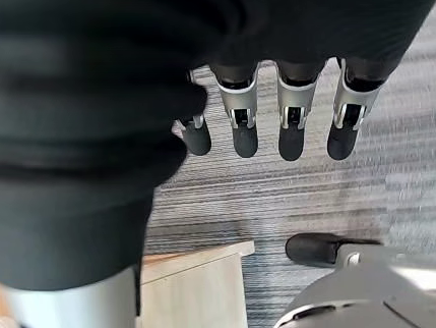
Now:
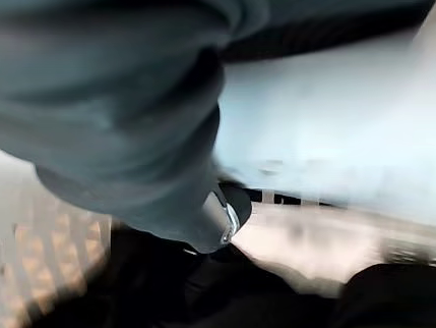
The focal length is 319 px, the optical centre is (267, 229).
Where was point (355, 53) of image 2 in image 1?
out of view
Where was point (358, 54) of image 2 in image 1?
out of view
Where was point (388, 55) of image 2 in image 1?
out of view
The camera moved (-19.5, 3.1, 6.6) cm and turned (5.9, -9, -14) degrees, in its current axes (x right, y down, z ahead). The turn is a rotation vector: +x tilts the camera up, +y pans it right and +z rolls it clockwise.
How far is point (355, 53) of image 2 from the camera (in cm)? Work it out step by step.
Same point in image 1: out of view, so can't triangulate
Depth by eye: about 7.0 cm
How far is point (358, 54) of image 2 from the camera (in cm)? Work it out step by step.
Same point in image 1: out of view, so can't triangulate
Depth by eye: about 7.0 cm
